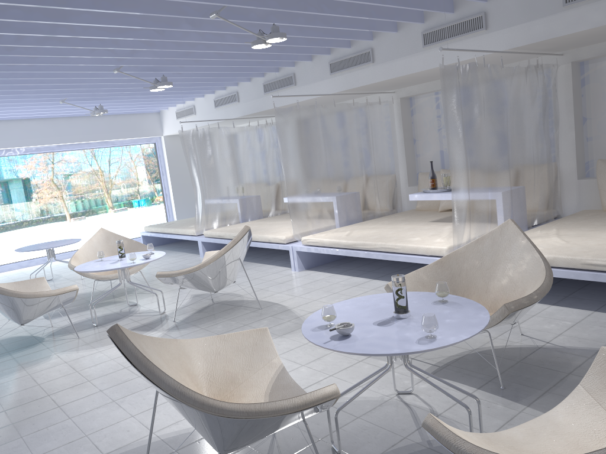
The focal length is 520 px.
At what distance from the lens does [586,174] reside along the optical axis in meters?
5.50

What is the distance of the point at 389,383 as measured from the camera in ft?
9.50

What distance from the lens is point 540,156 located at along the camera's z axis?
504 cm

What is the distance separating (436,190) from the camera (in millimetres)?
5390

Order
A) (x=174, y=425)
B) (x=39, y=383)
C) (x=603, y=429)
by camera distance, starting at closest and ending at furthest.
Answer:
(x=603, y=429)
(x=174, y=425)
(x=39, y=383)

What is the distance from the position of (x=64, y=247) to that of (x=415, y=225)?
8021mm

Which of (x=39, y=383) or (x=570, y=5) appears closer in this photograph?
(x=39, y=383)

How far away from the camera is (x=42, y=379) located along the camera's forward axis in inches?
143

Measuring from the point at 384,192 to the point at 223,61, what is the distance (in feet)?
8.56

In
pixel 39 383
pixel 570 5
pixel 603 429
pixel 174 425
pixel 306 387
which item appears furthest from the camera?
pixel 570 5

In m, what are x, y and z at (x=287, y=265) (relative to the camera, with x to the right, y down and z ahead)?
(-0.19, 0.47, 6.41)

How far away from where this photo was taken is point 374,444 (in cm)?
232

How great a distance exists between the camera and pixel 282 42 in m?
5.47

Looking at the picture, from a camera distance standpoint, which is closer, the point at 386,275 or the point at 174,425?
the point at 174,425

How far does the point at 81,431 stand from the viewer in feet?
9.16

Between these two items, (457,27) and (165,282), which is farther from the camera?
(457,27)

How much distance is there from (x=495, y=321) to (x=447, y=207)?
12.9ft

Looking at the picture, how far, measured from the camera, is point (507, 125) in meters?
4.56

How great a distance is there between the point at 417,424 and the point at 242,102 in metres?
6.36

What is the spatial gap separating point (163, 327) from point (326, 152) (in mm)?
2890

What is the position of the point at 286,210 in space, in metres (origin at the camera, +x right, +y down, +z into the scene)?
(-0.27, -0.27, 8.73)

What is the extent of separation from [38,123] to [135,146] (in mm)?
2976

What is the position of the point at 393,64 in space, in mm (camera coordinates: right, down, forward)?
(981, -1754, 5666)
